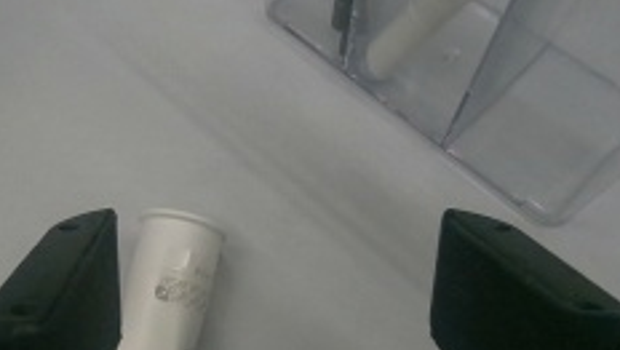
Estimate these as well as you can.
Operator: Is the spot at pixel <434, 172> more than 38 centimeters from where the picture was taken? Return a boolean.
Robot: false
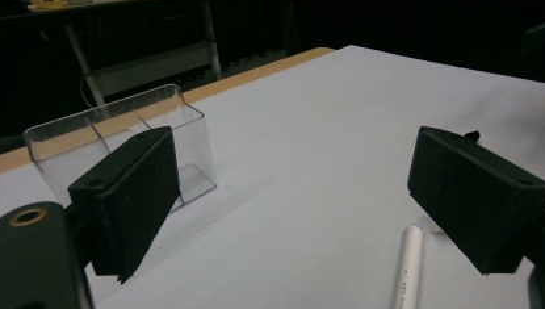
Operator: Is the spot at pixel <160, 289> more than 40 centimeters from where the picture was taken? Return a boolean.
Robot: false
